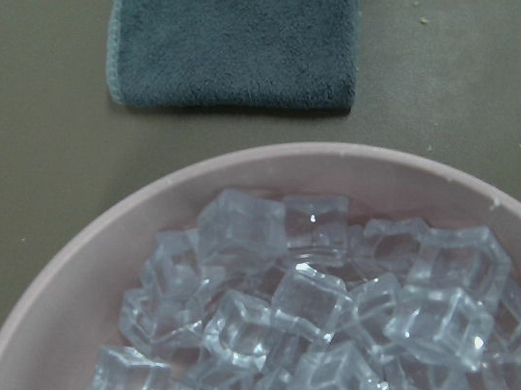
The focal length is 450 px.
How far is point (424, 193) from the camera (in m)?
0.141
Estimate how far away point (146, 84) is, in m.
0.219
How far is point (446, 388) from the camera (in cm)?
16.1
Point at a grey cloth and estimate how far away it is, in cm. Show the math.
Position in the image: (263, 53)
Edges: (107, 54), (354, 54)
Apparent size = 354 - 107 = 247 px
Physical size ≈ 12.1 cm
Depth = focal length × physical size / apparent size = 450 × 12.1 / 247 = 22.0 cm
